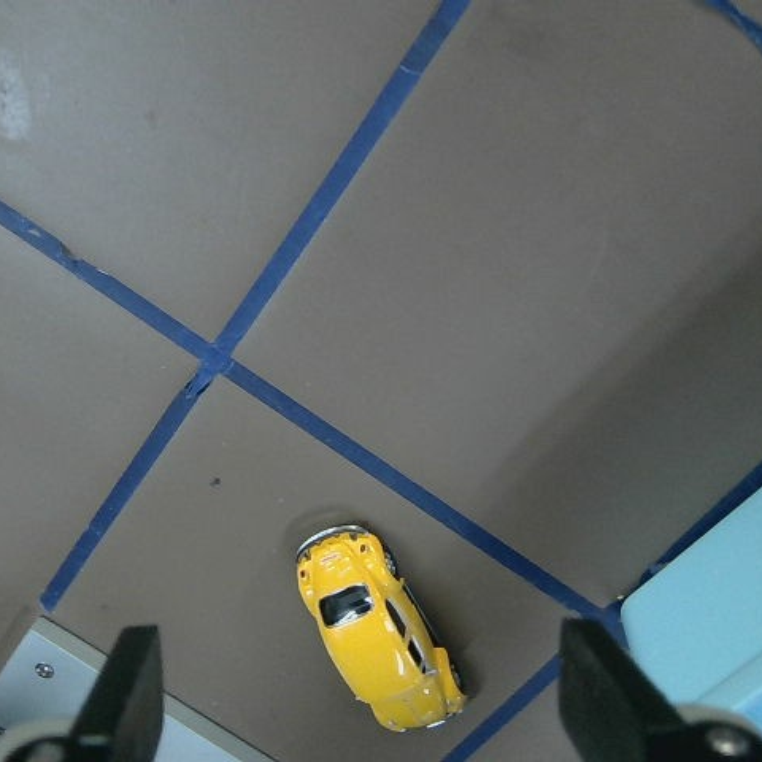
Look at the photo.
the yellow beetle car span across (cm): 5.0
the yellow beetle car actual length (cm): 11.0
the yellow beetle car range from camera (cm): 34.4
